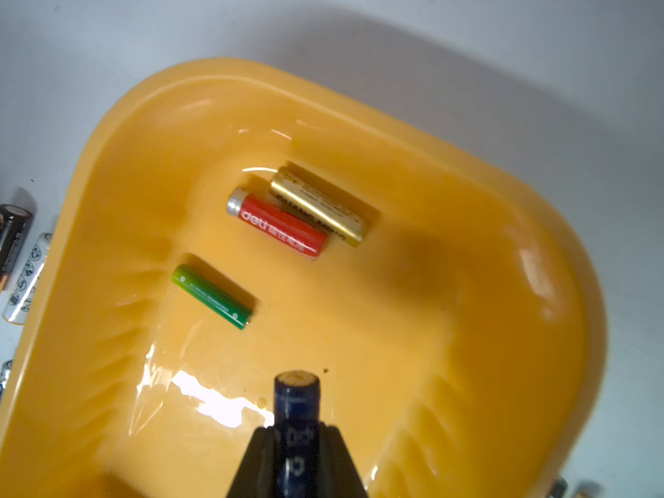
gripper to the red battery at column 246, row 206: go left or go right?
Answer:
left
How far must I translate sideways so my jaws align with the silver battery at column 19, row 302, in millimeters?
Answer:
left 149 mm
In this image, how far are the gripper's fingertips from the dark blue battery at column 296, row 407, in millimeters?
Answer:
~22 mm
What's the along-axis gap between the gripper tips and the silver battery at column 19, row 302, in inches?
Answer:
~3.2 in
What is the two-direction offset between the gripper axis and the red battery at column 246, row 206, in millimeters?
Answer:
left 21 mm, up 46 mm
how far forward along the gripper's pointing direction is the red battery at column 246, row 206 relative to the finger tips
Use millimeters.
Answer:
~75 mm
